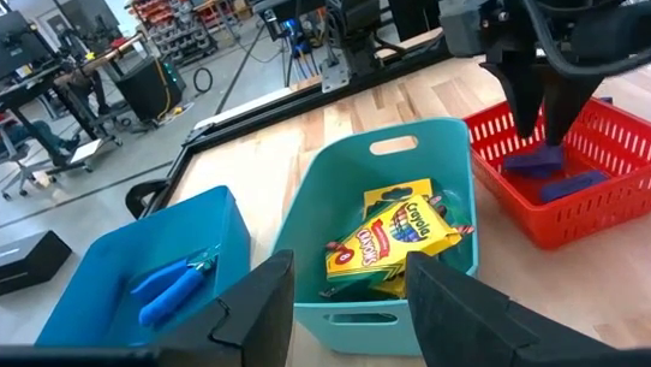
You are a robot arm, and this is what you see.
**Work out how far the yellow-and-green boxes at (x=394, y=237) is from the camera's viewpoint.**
Depth: 298mm.

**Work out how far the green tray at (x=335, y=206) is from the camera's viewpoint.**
Depth: 382mm.

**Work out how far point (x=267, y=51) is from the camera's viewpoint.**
Depth: 3777mm.

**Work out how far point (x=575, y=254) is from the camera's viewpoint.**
Depth: 270mm.

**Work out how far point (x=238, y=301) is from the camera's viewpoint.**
Depth: 72mm.

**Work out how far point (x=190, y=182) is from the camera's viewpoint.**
Depth: 610mm.

